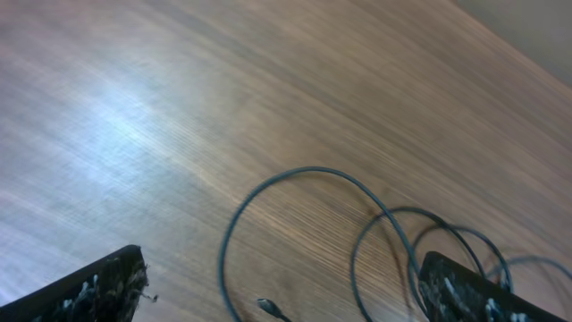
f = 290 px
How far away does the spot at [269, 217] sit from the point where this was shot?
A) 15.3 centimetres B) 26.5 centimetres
B) 26.5 centimetres
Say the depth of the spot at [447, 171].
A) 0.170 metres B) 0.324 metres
B) 0.324 metres
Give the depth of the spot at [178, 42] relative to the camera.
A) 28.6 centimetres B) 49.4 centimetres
A) 28.6 centimetres
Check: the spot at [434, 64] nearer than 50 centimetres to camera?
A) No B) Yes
B) Yes
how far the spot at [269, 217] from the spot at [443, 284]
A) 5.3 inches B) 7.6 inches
B) 7.6 inches
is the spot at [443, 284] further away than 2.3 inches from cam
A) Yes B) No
A) Yes
